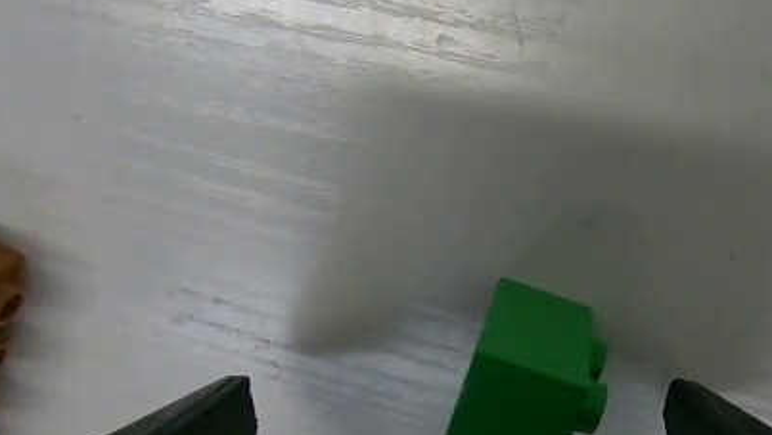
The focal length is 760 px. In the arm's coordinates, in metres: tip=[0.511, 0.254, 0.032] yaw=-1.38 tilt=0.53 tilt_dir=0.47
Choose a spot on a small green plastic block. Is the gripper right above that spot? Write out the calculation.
Small green plastic block: pixel (535, 391)
Where the gripper would land: (456, 397)
Offset right in the picture ≈ 0.018 m
Offset up in the picture ≈ 0.012 m
Picture right, in the arm's axes = (cos(yaw), sin(yaw)) = (cos(-1.38), sin(-1.38)) = (0.190, -0.982)
Picture up, in the arm's axes = (-sin(yaw), cos(yaw)) = (0.982, 0.190)
Move = offset right × picture right + offset up × picture up = 0.018 × (0.190, -0.982) + 0.012 × (0.982, 0.190) = (0.015, -0.015) m
New position = tip + move = (0.511, 0.254) + (0.015, -0.015) = (0.526, 0.239) m
Distance to move = √(0.015² + (-0.015)²) = 0.021 m
Lined up (within 0.02 m)? 0.021 ≥ 0.02, so no
